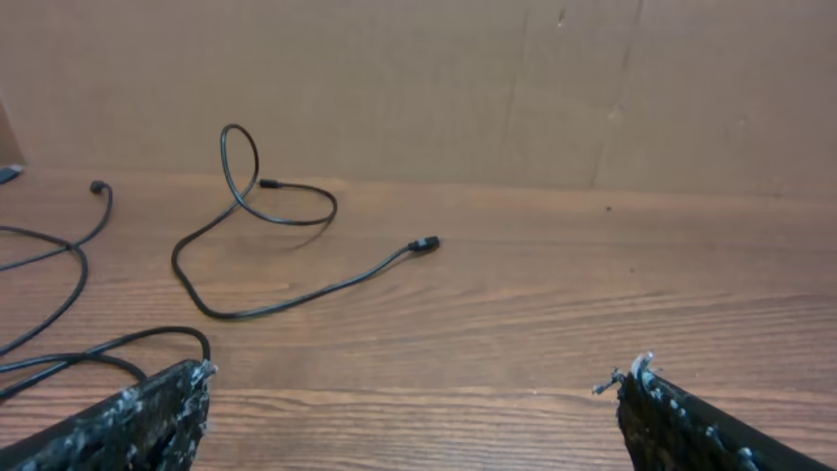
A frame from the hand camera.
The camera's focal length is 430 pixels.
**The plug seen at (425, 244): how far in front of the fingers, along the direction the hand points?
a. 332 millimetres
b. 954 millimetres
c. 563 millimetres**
a.

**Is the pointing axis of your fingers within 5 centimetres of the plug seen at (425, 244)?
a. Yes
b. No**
b.

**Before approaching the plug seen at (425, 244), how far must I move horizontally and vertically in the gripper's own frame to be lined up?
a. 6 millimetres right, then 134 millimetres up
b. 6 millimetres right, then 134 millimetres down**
b.

